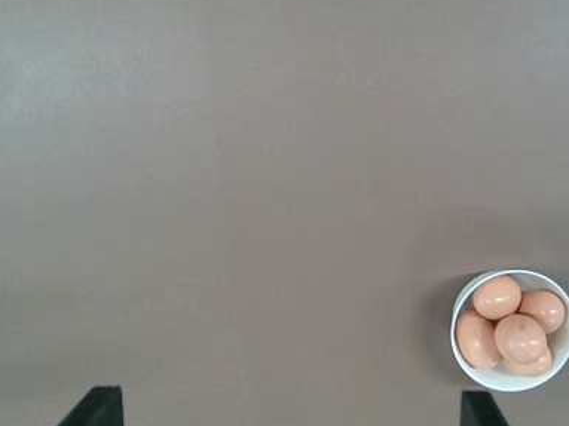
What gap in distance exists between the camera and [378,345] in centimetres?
57.7

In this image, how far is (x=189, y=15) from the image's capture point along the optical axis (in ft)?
1.764

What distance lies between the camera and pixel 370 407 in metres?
0.589

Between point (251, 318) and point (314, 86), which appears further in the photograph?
point (251, 318)

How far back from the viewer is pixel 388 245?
560 millimetres

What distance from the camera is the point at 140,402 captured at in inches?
23.82

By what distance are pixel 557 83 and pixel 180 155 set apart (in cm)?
36.7

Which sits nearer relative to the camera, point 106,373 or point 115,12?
point 115,12

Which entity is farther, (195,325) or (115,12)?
(195,325)

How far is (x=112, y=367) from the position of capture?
601 mm

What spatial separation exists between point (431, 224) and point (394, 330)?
0.371 feet

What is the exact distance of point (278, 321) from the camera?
580 millimetres

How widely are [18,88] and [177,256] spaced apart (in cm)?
21.8

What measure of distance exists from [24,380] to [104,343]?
92 millimetres

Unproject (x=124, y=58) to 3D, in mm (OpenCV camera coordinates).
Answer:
(-149, -145, 549)

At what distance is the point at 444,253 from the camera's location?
55.7 cm

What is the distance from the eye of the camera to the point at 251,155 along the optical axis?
555 mm

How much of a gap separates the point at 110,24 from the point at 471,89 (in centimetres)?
34.4

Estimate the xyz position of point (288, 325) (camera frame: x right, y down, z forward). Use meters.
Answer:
(0.006, 0.113, 0.581)

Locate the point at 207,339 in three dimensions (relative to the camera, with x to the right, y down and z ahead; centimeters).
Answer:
(-7.6, 12.6, 58.9)

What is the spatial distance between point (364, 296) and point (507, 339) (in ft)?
0.464
